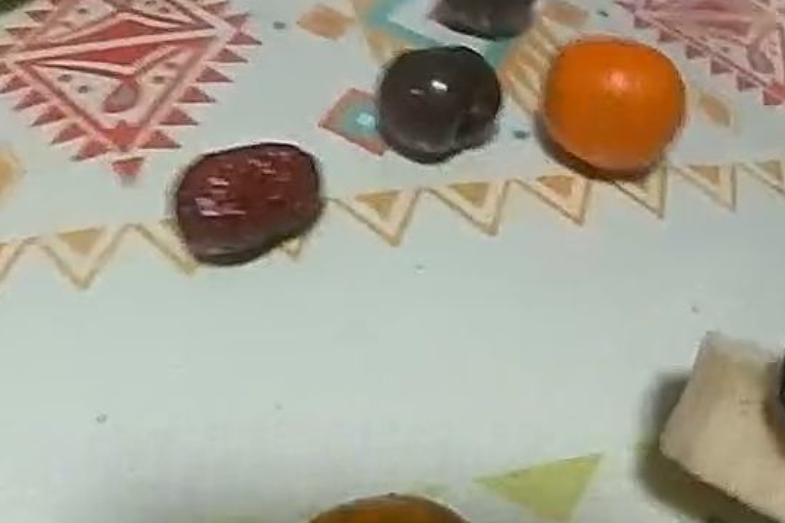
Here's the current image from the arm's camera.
Input: Measure how far the dark fruit @ 439,98 and the wrinkled date @ 252,197 are from each other. Report lengths in inches.
Output: 1.9
Input: How wide do my fingers need to spread to hold the dark fruit @ 439,98, in inches?
Output: 1.1
Input: How far does the wrinkled date @ 252,197 extend at its longest, in inches?
Output: 1.2
